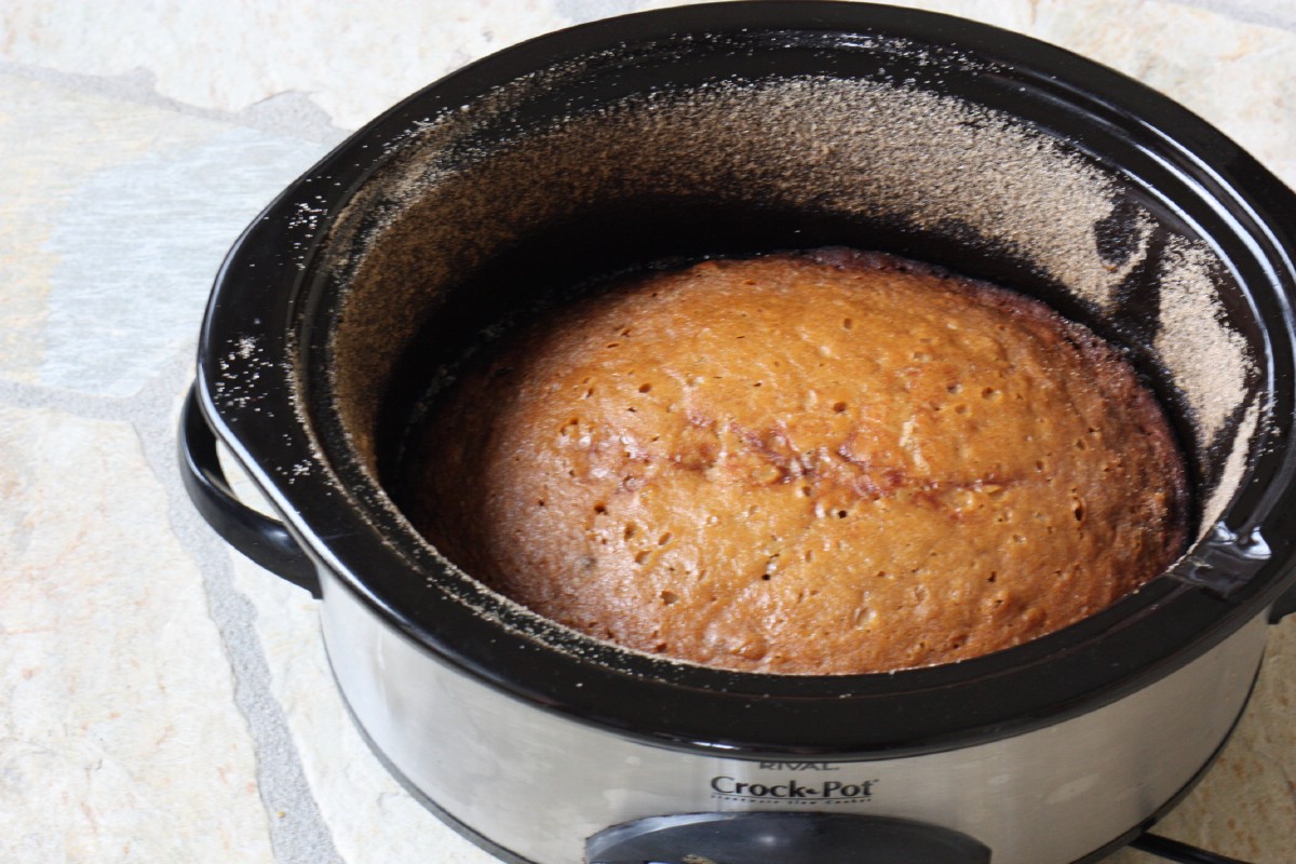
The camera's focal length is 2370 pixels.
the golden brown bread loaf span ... 233 mm
